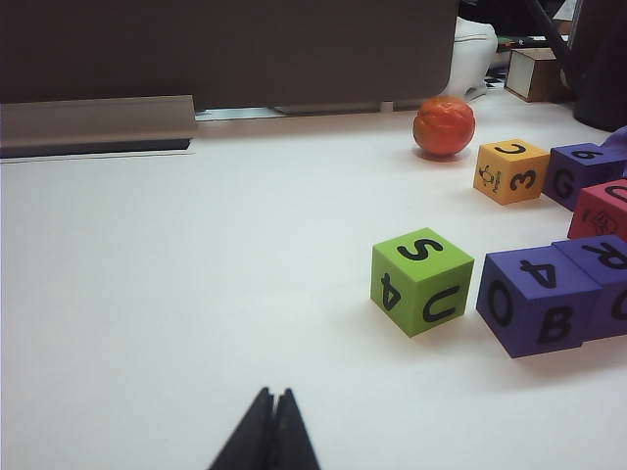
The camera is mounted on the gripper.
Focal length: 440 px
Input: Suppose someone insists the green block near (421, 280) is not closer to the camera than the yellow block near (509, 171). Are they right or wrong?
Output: wrong
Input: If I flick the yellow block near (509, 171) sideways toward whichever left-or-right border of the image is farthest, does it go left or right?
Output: left
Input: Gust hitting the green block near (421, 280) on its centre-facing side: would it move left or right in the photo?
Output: right
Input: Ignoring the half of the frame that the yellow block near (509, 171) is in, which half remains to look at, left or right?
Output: left
